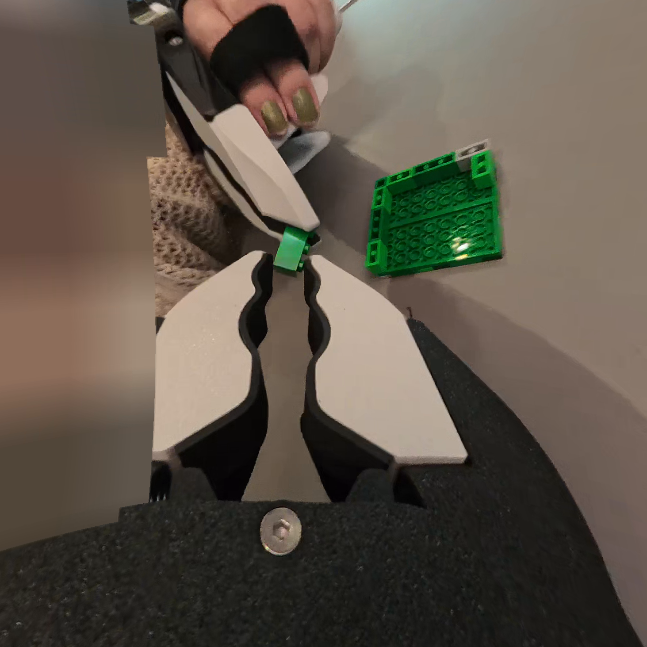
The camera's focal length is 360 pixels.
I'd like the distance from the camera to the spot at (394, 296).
about 0.203 m

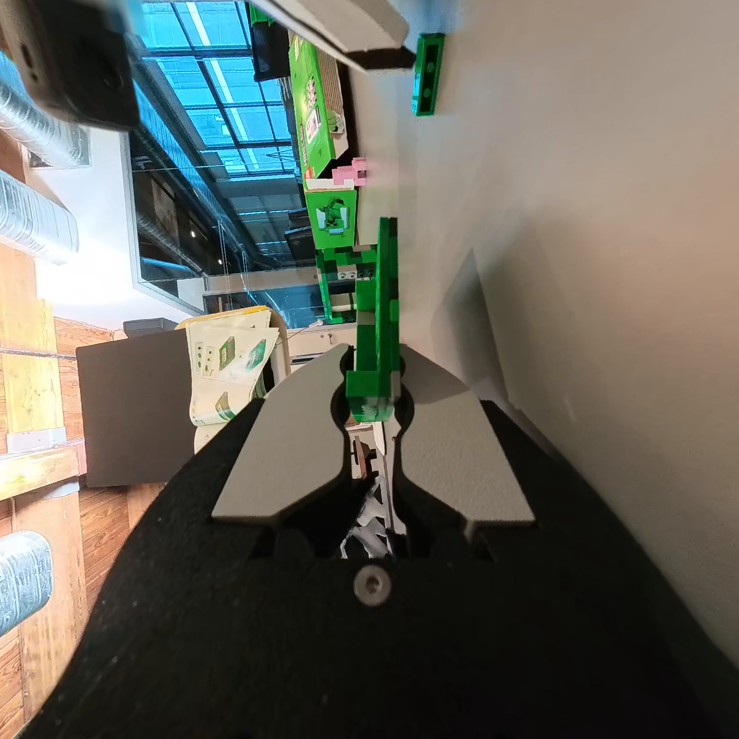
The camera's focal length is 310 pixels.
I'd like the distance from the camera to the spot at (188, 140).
about 4.332 m

